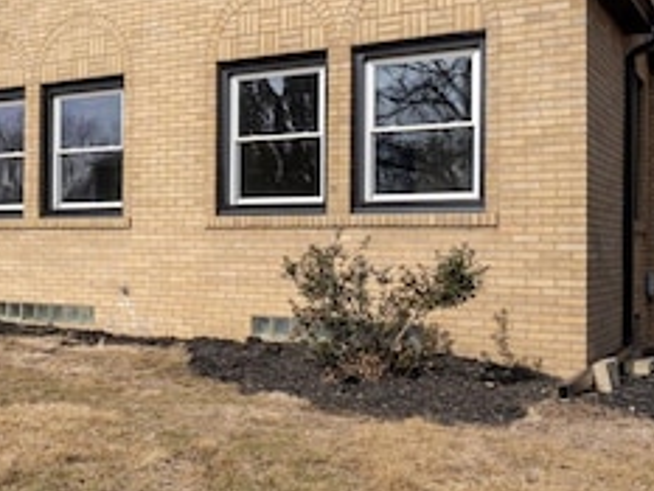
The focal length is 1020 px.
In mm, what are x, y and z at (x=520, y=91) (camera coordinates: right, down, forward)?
(1696, -1409, 9633)

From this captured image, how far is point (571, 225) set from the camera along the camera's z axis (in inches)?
373

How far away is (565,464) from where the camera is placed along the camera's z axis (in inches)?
265

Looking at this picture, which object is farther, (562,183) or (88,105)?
(88,105)

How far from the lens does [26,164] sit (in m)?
12.3

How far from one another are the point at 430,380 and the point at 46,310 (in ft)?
17.4

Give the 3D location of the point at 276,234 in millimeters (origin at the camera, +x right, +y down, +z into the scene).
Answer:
(-548, -125, 10753)

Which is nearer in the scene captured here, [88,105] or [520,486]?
[520,486]

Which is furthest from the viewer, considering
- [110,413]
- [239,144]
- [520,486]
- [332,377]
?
[239,144]

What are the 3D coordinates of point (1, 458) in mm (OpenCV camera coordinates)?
(-1998, 1317, 6140)

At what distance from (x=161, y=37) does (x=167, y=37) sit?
8 cm

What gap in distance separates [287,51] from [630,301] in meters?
4.33

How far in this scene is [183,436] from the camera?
22.8ft

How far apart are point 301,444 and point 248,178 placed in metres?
4.75

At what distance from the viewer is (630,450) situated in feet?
23.6

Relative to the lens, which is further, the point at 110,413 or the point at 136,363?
the point at 136,363

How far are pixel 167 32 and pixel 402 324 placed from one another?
4.39 metres

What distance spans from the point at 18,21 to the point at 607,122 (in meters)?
7.02

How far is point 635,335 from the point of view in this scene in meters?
11.8

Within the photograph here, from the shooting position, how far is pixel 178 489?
5.74 meters

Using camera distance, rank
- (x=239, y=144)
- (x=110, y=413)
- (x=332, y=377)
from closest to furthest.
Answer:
(x=110, y=413) < (x=332, y=377) < (x=239, y=144)

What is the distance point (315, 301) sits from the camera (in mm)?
9625

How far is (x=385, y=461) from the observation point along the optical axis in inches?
257
